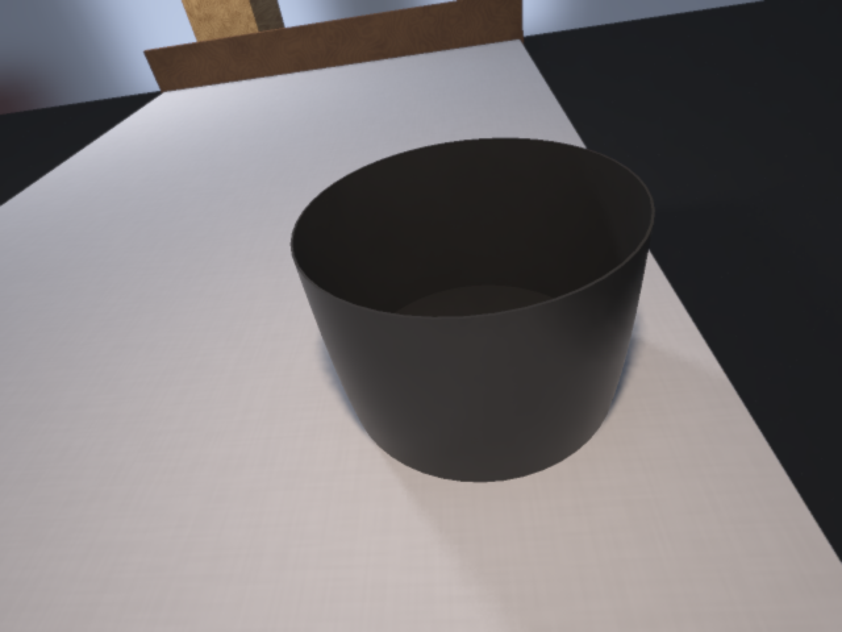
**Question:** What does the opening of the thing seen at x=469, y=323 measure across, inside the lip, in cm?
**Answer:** ~25.5 cm

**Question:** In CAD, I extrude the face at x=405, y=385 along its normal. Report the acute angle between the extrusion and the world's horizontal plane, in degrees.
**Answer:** ~1 degree

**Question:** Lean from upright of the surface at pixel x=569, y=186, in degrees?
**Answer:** ~0 degrees

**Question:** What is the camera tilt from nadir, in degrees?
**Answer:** ~51 degrees

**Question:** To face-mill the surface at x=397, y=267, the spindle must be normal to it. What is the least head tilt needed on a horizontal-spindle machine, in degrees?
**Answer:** ~3 degrees

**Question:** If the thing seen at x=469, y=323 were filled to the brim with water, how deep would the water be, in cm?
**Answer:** ~16.4 cm

